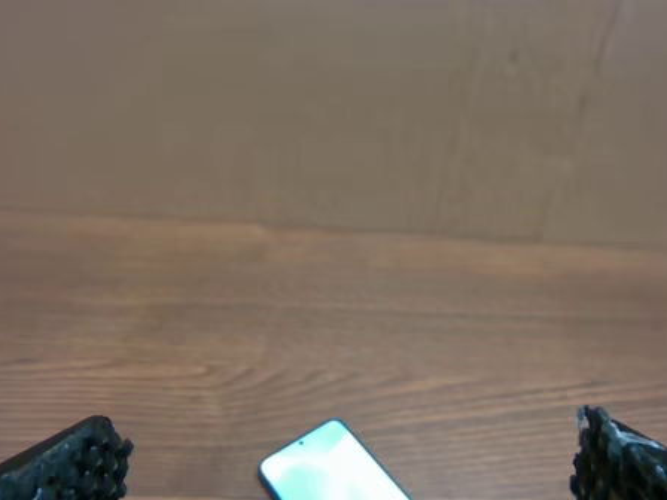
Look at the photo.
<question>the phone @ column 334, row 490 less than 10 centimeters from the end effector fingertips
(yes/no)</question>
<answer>No.</answer>
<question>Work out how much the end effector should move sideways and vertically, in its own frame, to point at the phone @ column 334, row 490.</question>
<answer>1.4 centimeters to the left, then 21.6 centimeters down.</answer>
